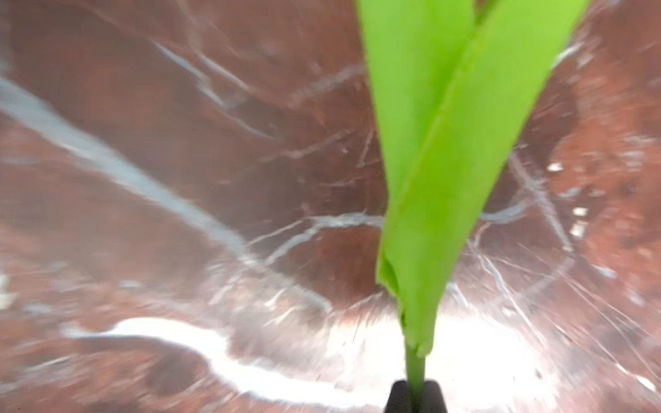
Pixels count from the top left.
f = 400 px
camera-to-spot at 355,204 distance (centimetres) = 12
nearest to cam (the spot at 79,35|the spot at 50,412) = spot at 79,35
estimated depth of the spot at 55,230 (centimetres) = 13
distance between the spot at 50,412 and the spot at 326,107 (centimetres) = 12
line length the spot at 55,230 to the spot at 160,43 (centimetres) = 6
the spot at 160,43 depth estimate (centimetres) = 12
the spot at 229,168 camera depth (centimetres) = 12
